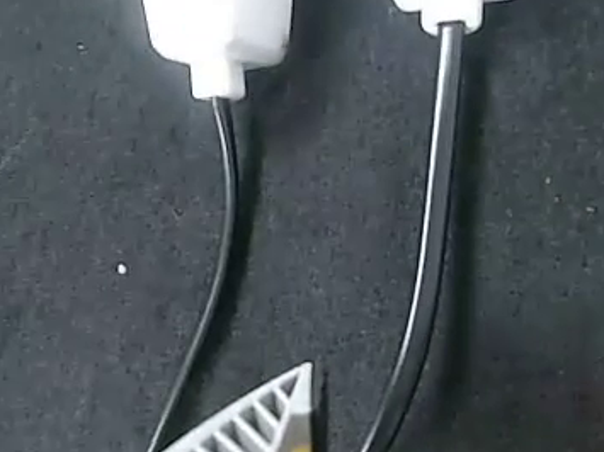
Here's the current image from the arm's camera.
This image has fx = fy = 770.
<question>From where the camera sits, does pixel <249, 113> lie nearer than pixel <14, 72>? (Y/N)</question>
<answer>Y</answer>
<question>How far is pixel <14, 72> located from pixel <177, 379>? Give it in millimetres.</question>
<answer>96</answer>
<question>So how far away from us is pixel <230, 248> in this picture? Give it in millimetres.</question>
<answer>172</answer>
